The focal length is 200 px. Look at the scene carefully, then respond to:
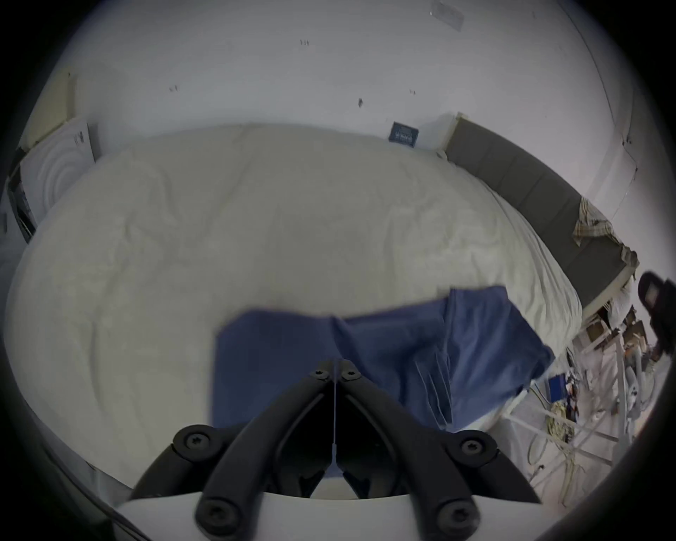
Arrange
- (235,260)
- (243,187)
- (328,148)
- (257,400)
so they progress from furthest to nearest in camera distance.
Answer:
(328,148) > (243,187) > (235,260) > (257,400)

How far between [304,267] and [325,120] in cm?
98.2

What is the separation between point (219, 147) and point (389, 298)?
63.2cm

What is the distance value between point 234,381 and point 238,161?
18.85 inches

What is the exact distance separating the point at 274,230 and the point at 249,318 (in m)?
0.140

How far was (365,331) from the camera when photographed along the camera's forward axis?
0.679 ft

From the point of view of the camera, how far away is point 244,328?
0.183 metres

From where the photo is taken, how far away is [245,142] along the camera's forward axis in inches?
20.09

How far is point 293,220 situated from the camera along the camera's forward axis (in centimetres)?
30.3

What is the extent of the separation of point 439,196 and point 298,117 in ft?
2.644

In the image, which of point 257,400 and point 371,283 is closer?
point 257,400

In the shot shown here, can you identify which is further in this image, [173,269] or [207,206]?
[207,206]

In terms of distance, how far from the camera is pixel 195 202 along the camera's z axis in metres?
0.281

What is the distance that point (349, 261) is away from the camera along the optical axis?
0.276 metres

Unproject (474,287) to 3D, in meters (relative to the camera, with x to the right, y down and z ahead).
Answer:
(0.242, 0.029, 0.305)

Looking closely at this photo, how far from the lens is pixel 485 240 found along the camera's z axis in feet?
1.369

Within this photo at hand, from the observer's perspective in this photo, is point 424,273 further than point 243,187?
No

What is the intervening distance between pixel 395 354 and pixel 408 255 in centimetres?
17.5

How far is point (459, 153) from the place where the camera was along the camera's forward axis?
86.4cm

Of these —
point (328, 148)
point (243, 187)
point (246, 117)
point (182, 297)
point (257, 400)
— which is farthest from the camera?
point (246, 117)

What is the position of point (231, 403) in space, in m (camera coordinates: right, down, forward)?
(-0.095, 0.117, 0.135)

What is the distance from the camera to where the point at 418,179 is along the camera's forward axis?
55.4 cm

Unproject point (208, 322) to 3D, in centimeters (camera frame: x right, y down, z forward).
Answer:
(-13.6, 5.3, 17.7)
